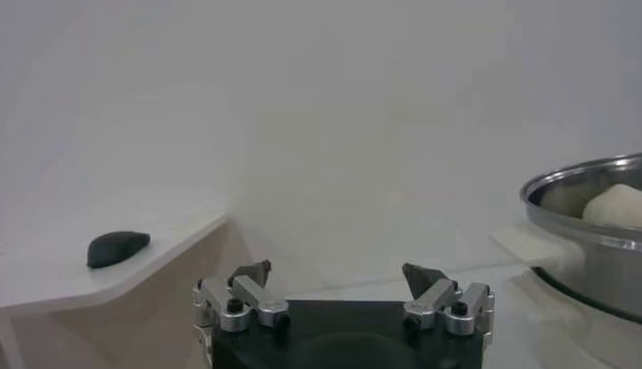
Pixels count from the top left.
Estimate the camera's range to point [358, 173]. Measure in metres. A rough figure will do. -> The distance between the lens and point [358, 173] is 0.67 m.
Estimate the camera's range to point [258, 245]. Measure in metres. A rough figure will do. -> From the viewpoint of this photo, point [258, 245] is 0.73 m away.
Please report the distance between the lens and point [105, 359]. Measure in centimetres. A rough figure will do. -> Point [105, 359] lies at roughly 84 cm from the camera.
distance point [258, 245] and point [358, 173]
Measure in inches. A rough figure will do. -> Straight-line distance, point [258, 245] to point [358, 173]: 10 in.
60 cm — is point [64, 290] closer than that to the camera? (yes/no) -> yes
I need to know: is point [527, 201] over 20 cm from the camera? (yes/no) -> yes
